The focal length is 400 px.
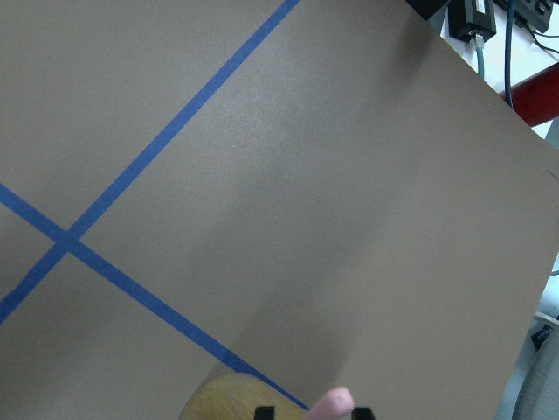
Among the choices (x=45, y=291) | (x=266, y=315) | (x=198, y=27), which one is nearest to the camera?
(x=45, y=291)

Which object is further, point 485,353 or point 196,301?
point 485,353

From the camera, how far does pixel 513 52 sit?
25.34 inches

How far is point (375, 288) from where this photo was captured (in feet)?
1.20

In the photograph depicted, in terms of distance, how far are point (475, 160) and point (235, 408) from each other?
0.35 metres

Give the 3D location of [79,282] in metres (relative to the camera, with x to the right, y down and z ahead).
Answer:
(-0.143, 0.052, 0.286)

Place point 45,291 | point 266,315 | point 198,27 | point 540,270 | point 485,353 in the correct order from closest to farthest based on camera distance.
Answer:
point 45,291 → point 266,315 → point 198,27 → point 485,353 → point 540,270

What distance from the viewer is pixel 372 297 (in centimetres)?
36.4

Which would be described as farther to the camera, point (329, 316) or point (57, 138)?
point (329, 316)

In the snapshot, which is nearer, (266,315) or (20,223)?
(20,223)

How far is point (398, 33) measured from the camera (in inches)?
16.78

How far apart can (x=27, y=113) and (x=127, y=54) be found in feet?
0.29

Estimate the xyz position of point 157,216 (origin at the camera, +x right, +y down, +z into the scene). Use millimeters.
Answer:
(-95, 6, 312)

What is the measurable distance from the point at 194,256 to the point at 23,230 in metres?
0.12

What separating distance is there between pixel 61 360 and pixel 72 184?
0.12m

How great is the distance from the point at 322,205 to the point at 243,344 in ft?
0.45

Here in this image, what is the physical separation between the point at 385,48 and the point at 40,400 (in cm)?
42.4

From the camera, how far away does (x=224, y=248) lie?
325 mm

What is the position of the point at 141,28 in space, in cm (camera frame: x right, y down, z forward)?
(-11.4, -14.8, 33.2)

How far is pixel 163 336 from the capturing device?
0.982 ft

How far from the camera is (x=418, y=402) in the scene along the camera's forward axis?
363 millimetres

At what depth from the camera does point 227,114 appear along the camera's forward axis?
34.5 centimetres

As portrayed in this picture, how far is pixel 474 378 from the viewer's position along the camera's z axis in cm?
38.7
